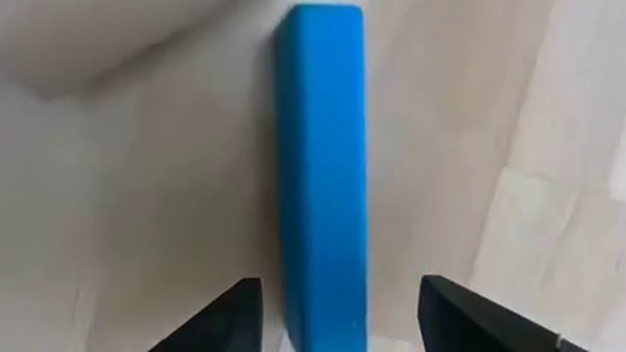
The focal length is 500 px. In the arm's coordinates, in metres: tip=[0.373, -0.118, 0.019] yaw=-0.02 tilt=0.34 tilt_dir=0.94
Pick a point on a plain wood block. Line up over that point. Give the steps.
Plain wood block: at (117, 6)
Going straight down, the gripper lands at: (334, 308)
Gap right in the image: about -0.043 m
Gap up in the image: about 0.058 m
Image right, in the arm's axes = (cos(yaw), sin(yaw)) = (cos(-0.02), sin(-0.02)) = (1.000, -0.020)
Image up, in the arm's axes = (-sin(yaw), cos(yaw)) = (0.020, 1.000)
Move = gap right * image right + gap up * image up = -0.043 * (1.000, -0.020) + 0.058 * (0.020, 1.000) = (-0.042, 0.059) m
Goal = tip + move = (0.373, -0.118) + (-0.042, 0.059) = (0.331, -0.059) m
Distance to move = sqrt((-0.042)^2 + 0.059^2) = 0.072 m
Lined up before moving (within 0.02 m)? 0.072 >= 0.02, so no
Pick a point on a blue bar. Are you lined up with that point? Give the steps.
Blue bar: at (321, 176)
Going straight down, the gripper lands at: (334, 308)
Gap right in the image: about -0.005 m
Gap up in the image: about 0.028 m
Image right, in the arm's axes = (cos(yaw), sin(yaw)) = (cos(-0.02), sin(-0.02)) = (1.000, -0.020)
Image up, in the arm's axes = (-sin(yaw), cos(yaw)) = (0.020, 1.000)
Move = gap right * image right + gap up * image up = -0.005 * (1.000, -0.020) + 0.028 * (0.020, 1.000) = (-0.004, 0.028) m
Goal = tip + move = (0.373, -0.118) + (-0.004, 0.028) = (0.369, -0.090) m
Distance to move = sqrt((-0.004)^2 + 0.028^2) = 0.028 m
Lined up (within 0.02 m)? 0.028 >= 0.02, so no
